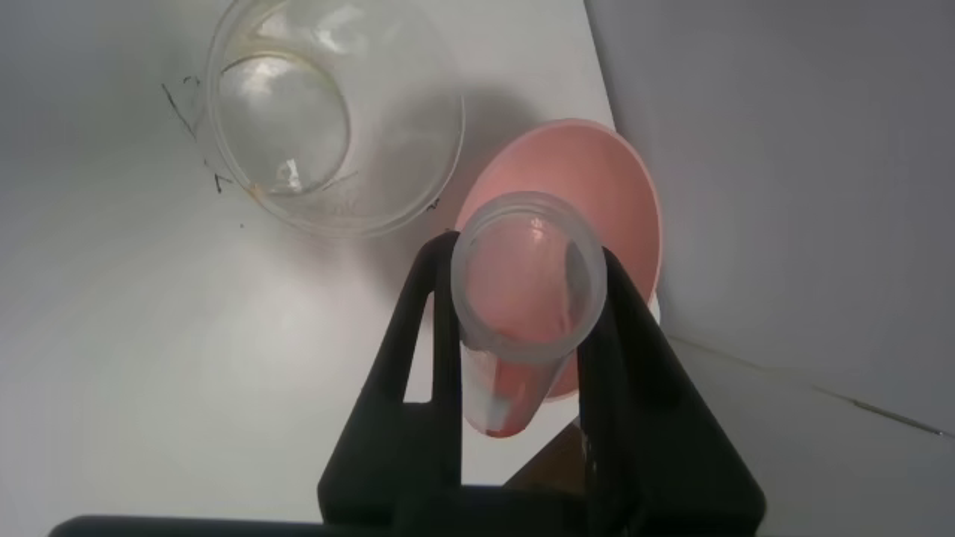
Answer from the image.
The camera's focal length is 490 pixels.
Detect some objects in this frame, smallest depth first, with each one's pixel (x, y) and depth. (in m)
clear glass bowl: [340, 118], 0.245 m
pink bowl: [584, 163], 0.279 m

